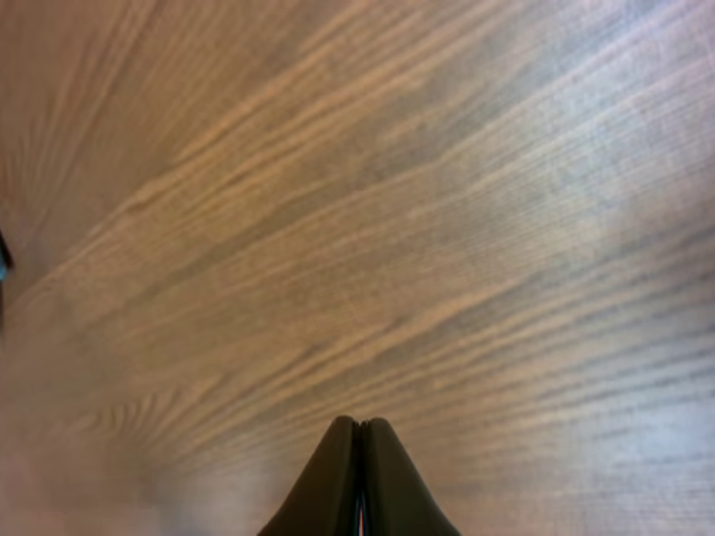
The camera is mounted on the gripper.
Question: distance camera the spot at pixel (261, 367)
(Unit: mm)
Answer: Around 365 millimetres.

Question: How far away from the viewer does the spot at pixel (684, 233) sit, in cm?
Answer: Around 19.6 centimetres.

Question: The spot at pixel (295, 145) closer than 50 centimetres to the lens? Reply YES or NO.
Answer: YES.

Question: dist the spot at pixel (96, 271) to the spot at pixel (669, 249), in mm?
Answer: Around 462 millimetres.

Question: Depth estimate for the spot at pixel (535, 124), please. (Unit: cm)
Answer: Around 21.6 centimetres.

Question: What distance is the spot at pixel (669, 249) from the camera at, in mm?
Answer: Around 201 millimetres.

